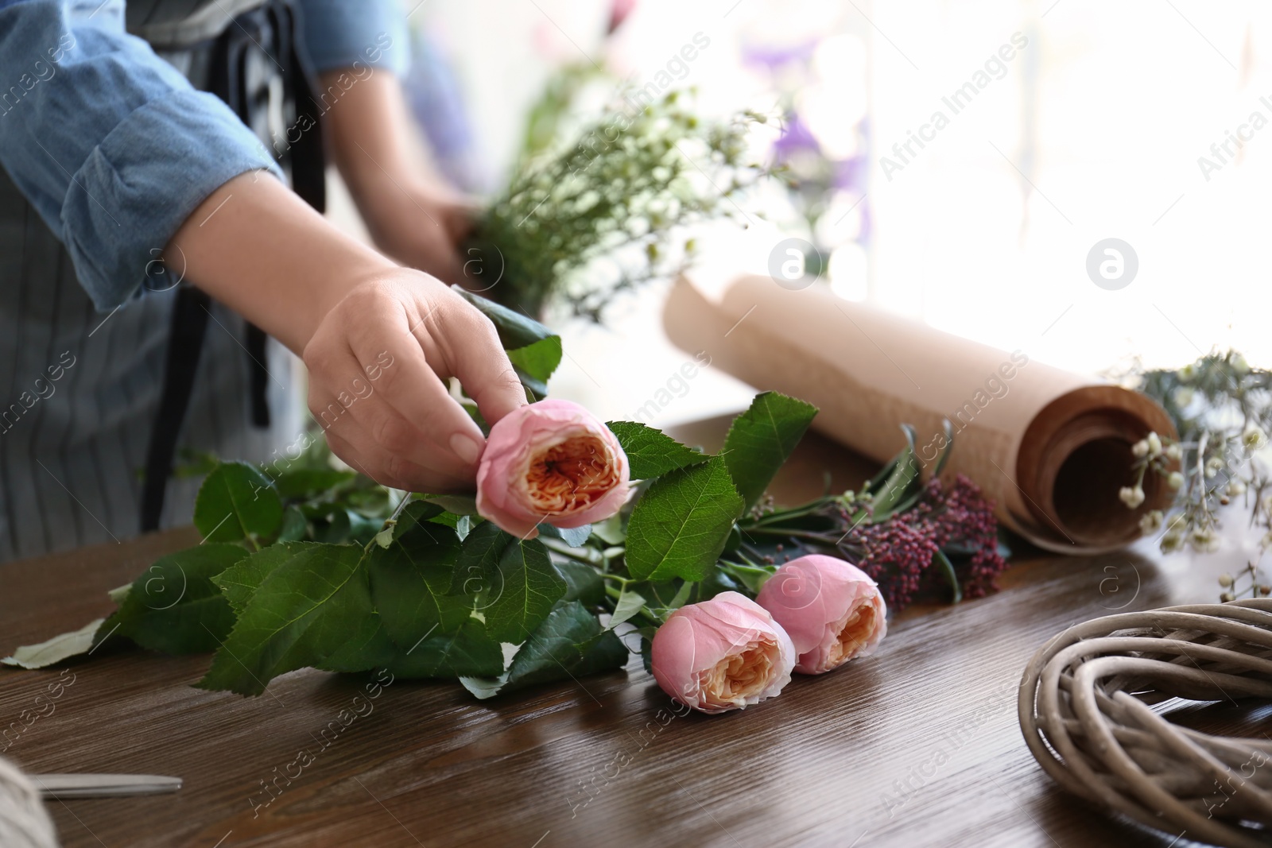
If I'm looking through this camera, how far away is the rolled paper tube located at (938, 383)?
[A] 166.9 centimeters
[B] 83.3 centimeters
[B]
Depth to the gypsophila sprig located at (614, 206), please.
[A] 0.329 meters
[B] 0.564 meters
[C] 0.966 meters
[C]
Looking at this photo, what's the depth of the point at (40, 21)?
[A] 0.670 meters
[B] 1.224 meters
[A]
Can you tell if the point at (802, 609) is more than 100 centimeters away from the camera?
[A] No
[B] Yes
[A]
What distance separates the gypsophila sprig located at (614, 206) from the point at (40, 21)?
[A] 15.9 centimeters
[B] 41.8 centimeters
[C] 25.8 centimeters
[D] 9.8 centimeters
[B]
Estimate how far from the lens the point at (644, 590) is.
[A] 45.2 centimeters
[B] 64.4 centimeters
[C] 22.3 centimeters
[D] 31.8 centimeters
[B]
